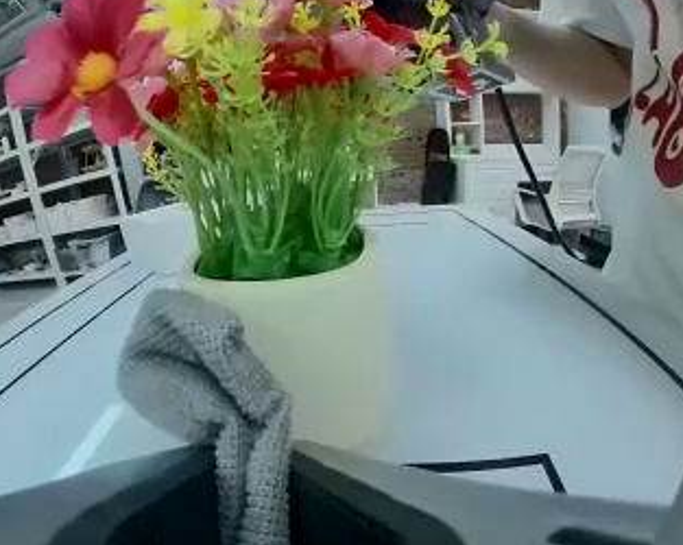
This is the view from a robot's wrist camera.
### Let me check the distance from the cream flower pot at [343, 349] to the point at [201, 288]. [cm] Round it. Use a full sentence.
The segment joining the cream flower pot at [343, 349] and the point at [201, 288] has a length of 6 cm.

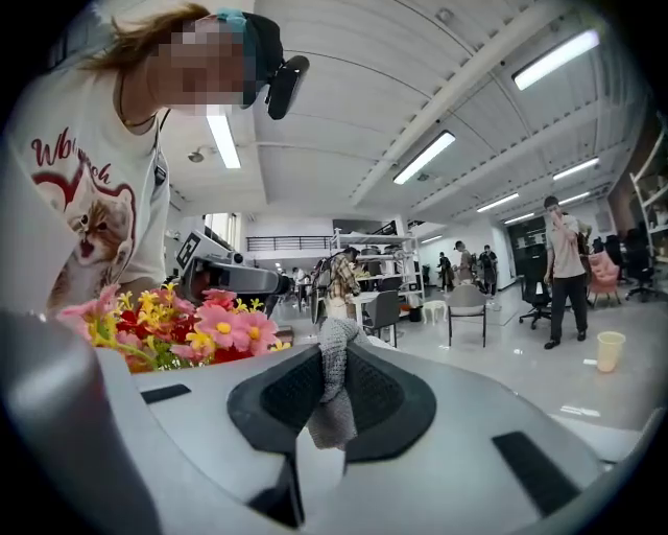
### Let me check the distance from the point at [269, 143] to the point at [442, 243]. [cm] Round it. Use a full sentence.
The segment joining the point at [269, 143] and the point at [442, 243] has a length of 502 cm.

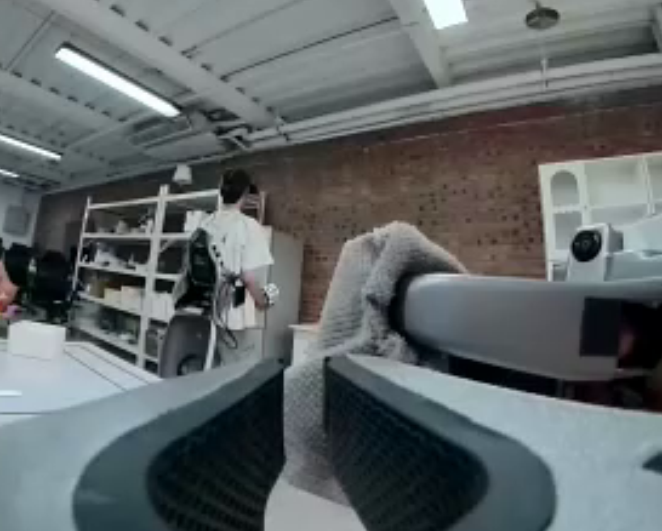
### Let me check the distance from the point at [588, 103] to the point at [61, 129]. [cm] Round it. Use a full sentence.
The segment joining the point at [588, 103] and the point at [61, 129] has a length of 647 cm.

